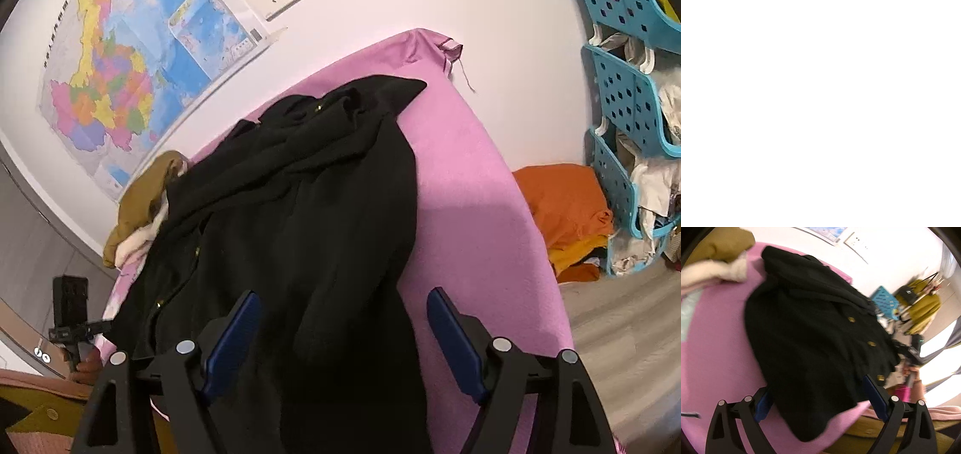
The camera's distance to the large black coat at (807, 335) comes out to 6 in.
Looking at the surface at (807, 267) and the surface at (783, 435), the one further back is the surface at (807, 267).
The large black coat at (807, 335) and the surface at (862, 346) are 4 in apart.
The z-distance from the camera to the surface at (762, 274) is 7 in.
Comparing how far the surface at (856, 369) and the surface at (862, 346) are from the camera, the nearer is the surface at (856, 369).
